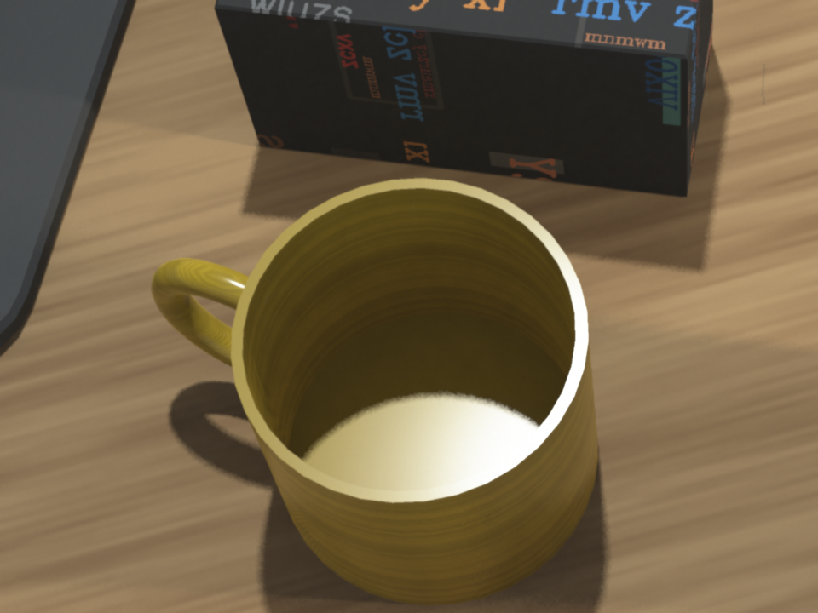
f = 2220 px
- which is nearer, the surface at 59,76 or the surface at 558,295
= surface at 558,295
- which is nearer, the surface at 252,409 or the surface at 492,148
= surface at 252,409
- How far away does the mug located at 411,384 sit from the point where this was shot, in m? Roughly is fine. Number only.
= 0.64
- From where this photo was taken, how far away is the surface at 344,197, in m? Roughly is fine. Number only.
= 0.59
